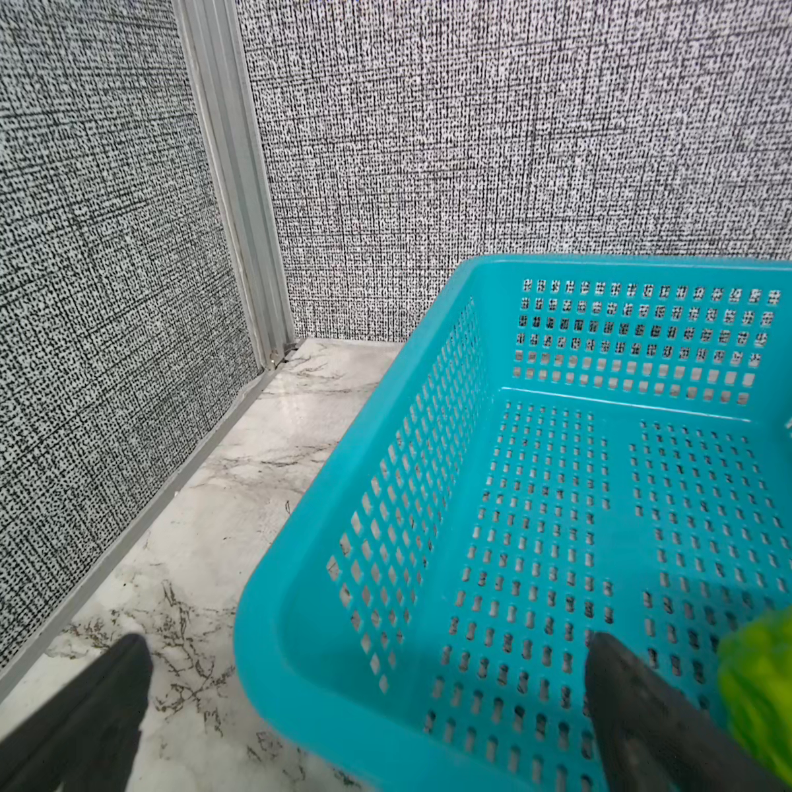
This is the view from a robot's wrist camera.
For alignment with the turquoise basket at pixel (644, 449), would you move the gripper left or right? right
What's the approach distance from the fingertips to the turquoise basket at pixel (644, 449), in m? 0.198 m
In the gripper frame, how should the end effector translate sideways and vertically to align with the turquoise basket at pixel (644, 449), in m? 0.200 m to the right, 0.077 m down
